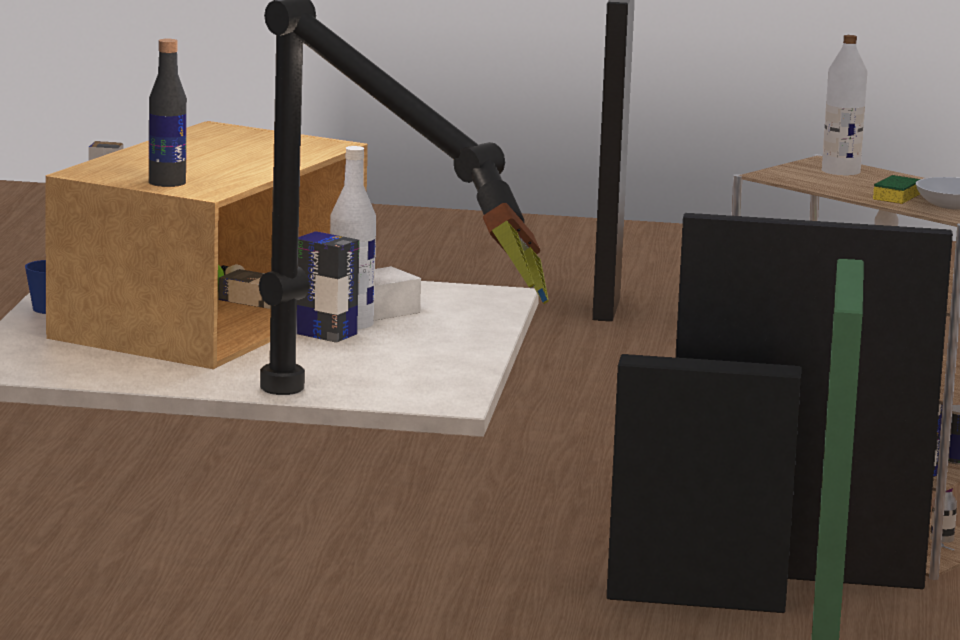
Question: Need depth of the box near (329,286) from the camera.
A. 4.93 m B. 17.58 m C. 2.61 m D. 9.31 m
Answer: A

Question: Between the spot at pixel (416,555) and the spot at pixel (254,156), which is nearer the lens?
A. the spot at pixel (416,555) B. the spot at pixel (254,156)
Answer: B

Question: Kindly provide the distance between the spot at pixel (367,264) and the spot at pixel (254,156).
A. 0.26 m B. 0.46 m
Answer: A

